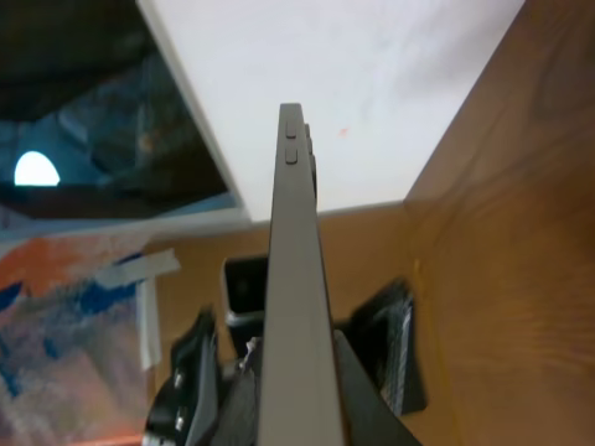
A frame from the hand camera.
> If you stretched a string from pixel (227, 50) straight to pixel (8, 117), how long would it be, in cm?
approximately 32.7 cm
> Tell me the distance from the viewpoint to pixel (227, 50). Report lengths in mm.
approximately 414 mm
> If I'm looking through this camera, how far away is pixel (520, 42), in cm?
approximately 42.0 cm
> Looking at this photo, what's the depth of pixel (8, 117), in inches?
approximately 20.3 in
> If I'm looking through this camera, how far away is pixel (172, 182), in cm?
approximately 77.0 cm
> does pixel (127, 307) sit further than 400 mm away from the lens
yes
